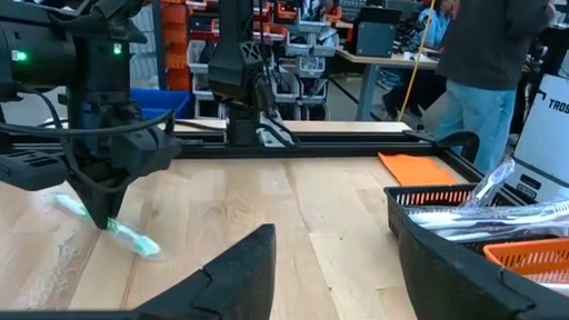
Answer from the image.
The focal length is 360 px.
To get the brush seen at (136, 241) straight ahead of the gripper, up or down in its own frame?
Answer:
down
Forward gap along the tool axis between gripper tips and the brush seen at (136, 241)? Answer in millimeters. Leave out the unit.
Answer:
236
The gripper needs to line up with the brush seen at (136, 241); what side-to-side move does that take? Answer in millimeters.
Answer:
left by 187
